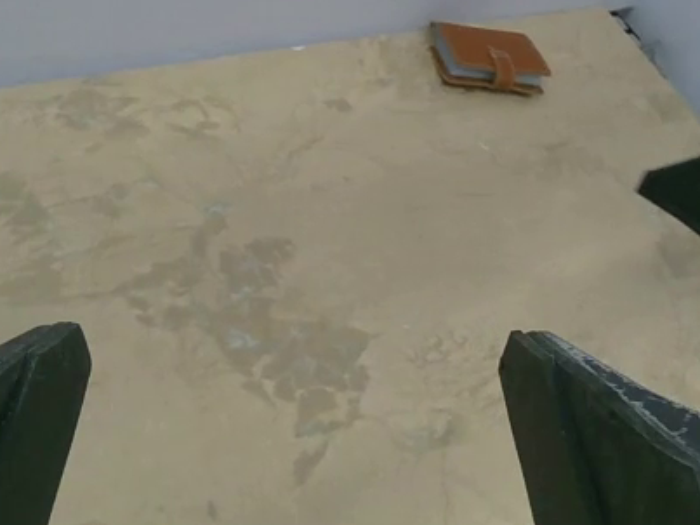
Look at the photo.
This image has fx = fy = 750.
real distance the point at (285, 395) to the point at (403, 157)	24.0 cm
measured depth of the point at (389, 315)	53.8 cm
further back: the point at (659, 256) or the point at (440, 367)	the point at (659, 256)
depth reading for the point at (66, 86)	54.7 cm
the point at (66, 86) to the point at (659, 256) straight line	51.5 cm
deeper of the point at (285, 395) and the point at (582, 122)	the point at (582, 122)
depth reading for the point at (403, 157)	62.4 cm
